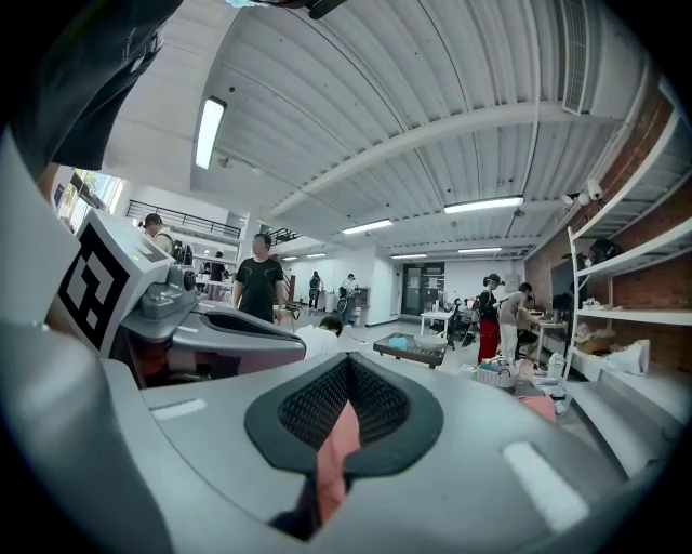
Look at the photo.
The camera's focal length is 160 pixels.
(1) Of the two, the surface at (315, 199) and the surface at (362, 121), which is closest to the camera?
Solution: the surface at (362, 121)
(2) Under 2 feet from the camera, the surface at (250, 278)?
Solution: no
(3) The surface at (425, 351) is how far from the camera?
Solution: 4.2 feet
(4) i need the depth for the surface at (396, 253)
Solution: 17.5 feet
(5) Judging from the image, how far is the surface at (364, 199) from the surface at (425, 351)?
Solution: 9.1 feet
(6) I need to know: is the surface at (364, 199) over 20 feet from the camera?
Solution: no
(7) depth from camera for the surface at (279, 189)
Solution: 9.4 feet
